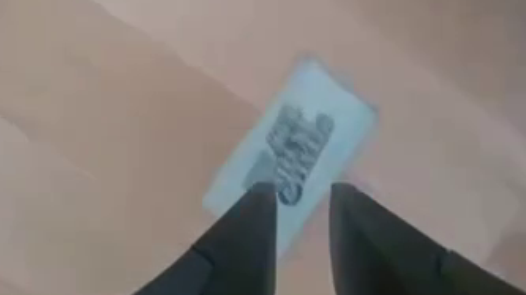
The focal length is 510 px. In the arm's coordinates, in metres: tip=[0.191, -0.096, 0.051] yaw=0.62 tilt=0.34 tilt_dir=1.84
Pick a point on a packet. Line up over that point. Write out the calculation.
Packet: at (288, 138)
Spot straight below the gripper: (257, 170)
Error right in the image ≈ 0.010 m
Error up in the image ≈ 0.011 m
Image right, in the arm's axes = (cos(yaw), sin(yaw)) = (cos(0.62), sin(0.62)) = (0.814, 0.581)
Image up, in the arm's axes = (-sin(yaw), cos(yaw)) = (-0.581, 0.814)
Move = error right × image right + error up × image up = 0.010 × (0.814, 0.581) + 0.011 × (-0.581, 0.814) = (0.002, 0.015) m
Goal = tip + move = (0.191, -0.096) + (0.002, 0.015) = (0.193, -0.081) m
Length of the move = √(0.002² + 0.015²) = 0.015 m
Lined up already (within 0.02 m)? 0.015 < 0.02, so yes
